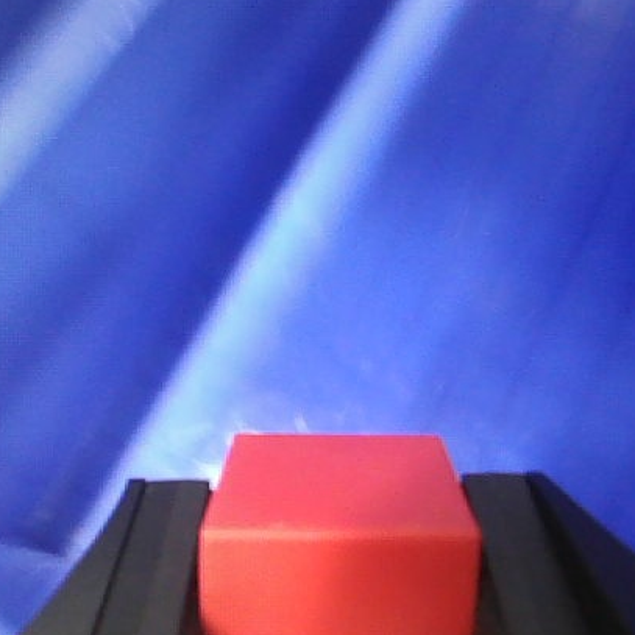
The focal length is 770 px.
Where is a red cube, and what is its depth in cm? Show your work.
Pixel: (340, 540)
Edges: (200, 577), (478, 577)
Size in the image = 478 - 200 = 278 px
Actual size ≈ 3.4 cm
Depth = focal length * actual size / size in the image = 770 * 3.4 / 278 = 9.4 cm
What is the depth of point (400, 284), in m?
0.394
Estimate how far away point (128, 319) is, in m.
0.376
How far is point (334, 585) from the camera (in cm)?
9.2
